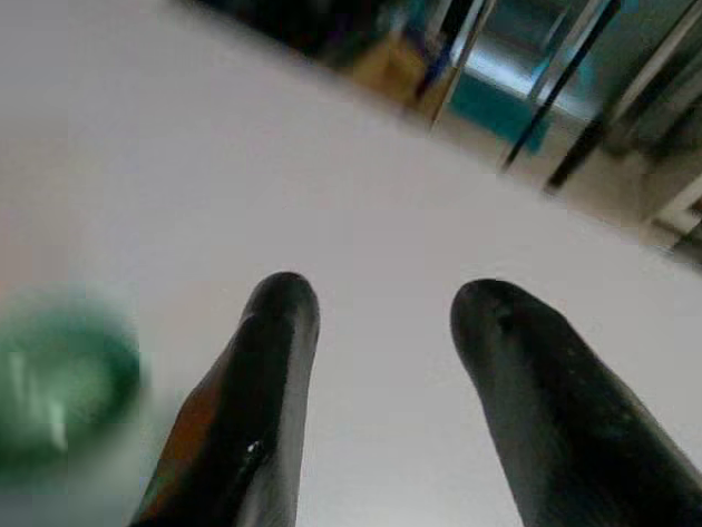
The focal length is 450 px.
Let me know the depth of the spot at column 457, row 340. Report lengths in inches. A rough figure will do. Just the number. 4
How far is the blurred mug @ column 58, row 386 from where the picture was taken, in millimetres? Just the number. 255
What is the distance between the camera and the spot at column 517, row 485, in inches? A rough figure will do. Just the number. 3
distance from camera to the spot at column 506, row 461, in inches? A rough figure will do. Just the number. 3
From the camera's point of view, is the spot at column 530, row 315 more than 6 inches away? No
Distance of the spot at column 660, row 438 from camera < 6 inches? Yes
